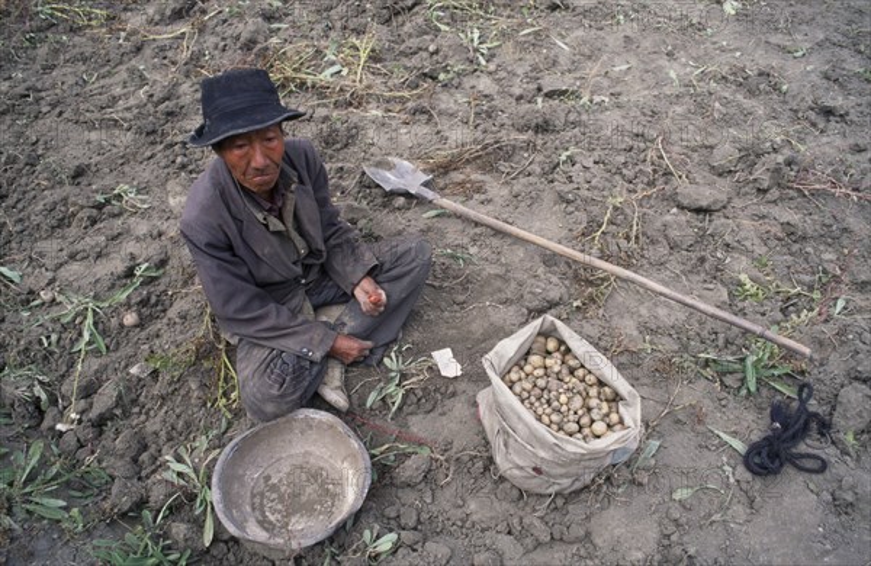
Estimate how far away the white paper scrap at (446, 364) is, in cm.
296.3
